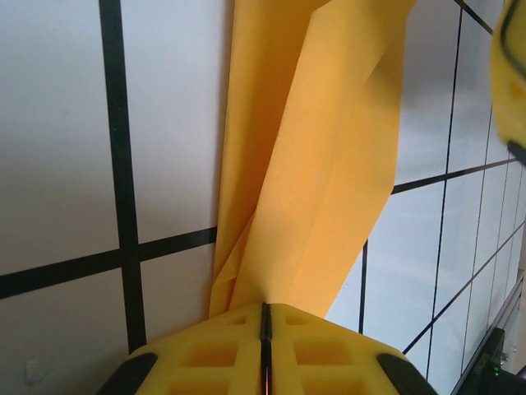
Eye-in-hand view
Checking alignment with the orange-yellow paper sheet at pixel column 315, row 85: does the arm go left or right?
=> right
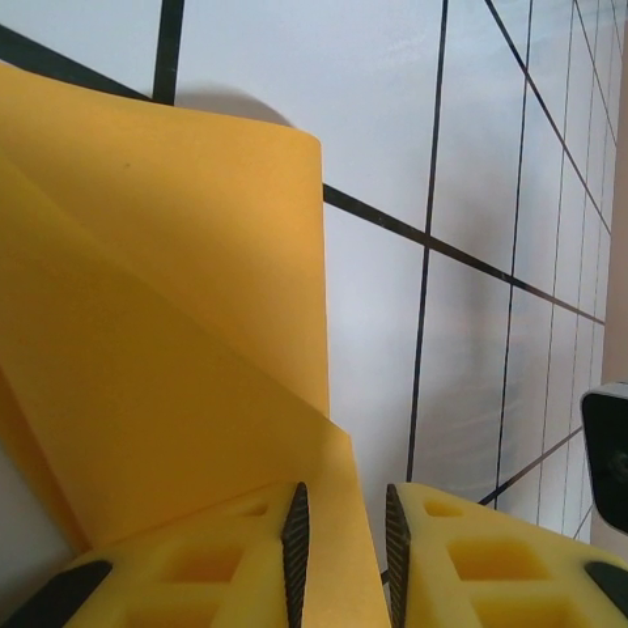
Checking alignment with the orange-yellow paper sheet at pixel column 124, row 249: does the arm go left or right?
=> left
